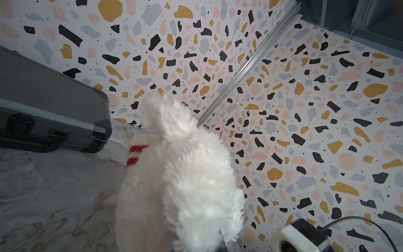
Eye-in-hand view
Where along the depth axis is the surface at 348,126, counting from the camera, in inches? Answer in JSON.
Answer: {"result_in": 23.2}
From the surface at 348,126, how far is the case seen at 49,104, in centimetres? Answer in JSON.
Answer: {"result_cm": 100.2}
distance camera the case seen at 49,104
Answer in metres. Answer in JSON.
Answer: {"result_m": 0.326}
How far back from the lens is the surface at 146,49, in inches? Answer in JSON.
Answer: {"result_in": 20.9}
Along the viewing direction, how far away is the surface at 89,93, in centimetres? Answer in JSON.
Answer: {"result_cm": 45.1}
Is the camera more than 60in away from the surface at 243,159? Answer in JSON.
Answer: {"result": false}
